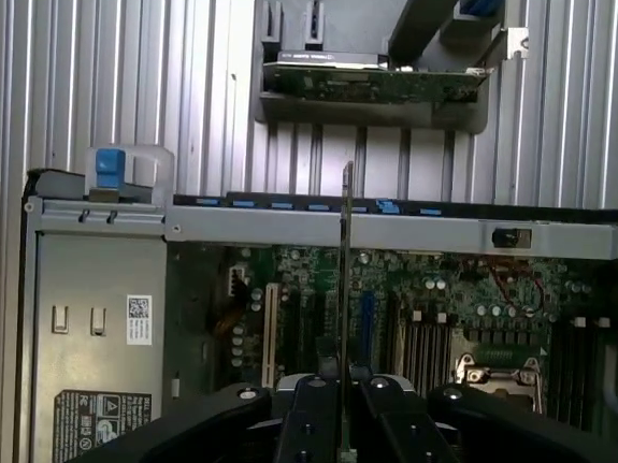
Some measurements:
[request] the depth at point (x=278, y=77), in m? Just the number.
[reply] 0.314
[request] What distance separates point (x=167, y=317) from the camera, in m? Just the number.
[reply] 0.219
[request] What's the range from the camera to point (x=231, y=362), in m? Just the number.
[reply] 0.360
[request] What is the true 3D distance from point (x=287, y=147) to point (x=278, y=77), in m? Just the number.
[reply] 0.075
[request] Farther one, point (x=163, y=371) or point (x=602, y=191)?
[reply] point (x=602, y=191)
